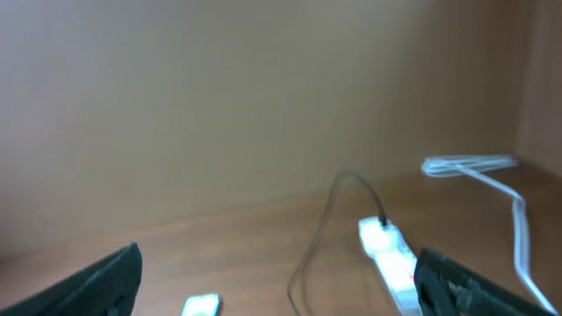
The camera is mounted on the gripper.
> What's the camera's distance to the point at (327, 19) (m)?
0.628 metres
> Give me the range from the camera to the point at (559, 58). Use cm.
56.0 centimetres
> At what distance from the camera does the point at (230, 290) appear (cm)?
55.6 centimetres
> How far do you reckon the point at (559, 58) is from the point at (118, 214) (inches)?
44.3 inches
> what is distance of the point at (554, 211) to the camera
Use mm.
541 millimetres
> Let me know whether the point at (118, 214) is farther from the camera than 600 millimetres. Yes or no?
yes
